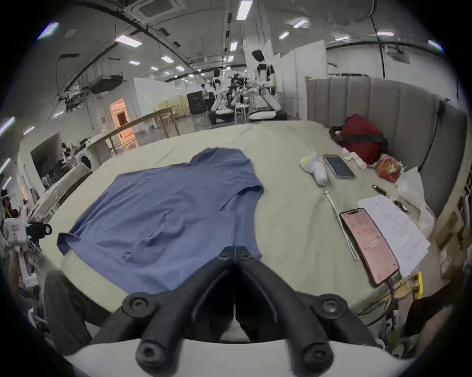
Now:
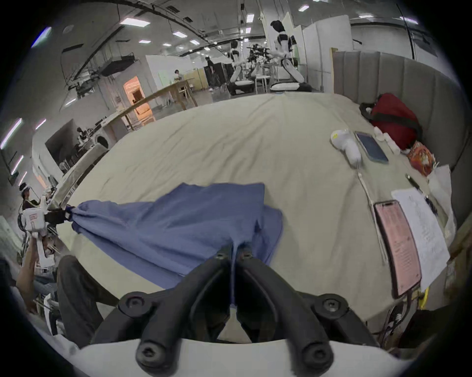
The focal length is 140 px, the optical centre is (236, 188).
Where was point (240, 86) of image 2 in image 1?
[220, 115]
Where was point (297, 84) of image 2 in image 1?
[274, 112]
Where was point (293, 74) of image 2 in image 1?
[271, 102]
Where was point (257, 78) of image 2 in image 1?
[236, 107]
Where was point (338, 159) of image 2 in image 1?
[307, 180]
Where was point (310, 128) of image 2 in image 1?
[282, 155]
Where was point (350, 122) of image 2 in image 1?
[319, 146]
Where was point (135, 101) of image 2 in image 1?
[120, 124]
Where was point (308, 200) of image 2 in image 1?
[280, 216]
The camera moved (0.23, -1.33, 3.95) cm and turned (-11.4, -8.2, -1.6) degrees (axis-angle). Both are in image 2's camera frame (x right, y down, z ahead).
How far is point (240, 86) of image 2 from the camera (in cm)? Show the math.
Match in image 1: (220, 115)
Lens distortion: too large to triangulate
Estimated depth ≈ 290.8 cm
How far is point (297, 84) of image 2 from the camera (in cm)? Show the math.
Match in image 1: (274, 112)
Lens distortion: too large to triangulate
Estimated depth ≈ 170.4 cm
